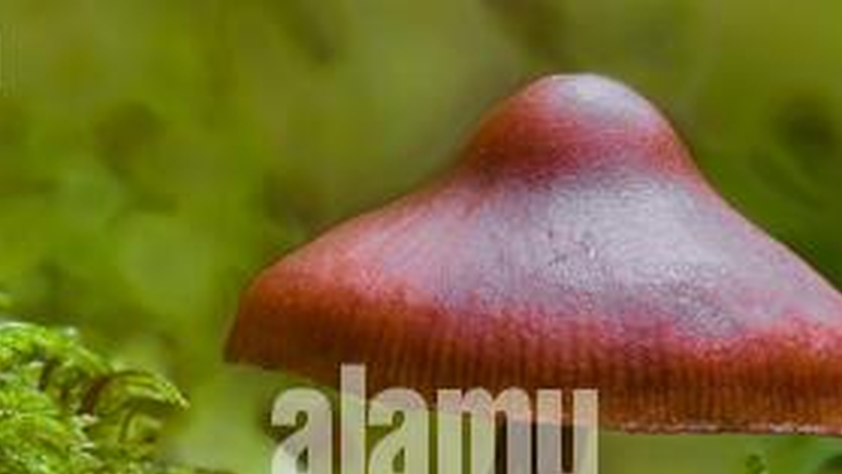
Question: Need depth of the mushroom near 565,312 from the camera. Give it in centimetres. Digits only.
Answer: 11.6

